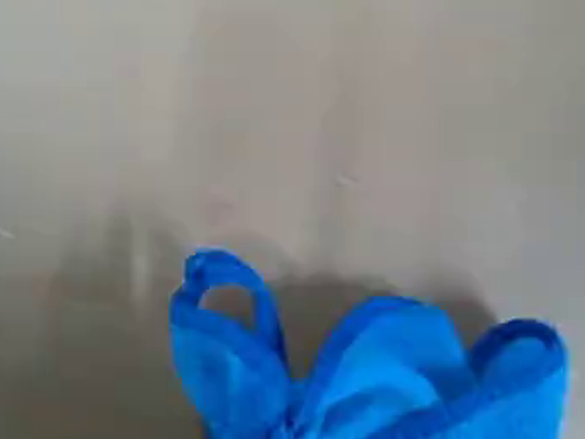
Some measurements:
Of the two, the surface at (420, 26) and the rag @ (395, 419), which one is farther back?
Answer: the surface at (420, 26)
How far off is the surface at (182, 373) from the surface at (420, 26)?
Answer: Estimated: 4.6 inches.
how far the surface at (19, 191) from the surface at (99, 254)
Answer: Just about 0.9 inches.
In terms of distance to the camera, which is greater: the surface at (182, 373) or the surface at (213, 4)?
Answer: The surface at (213, 4) sits farther back.
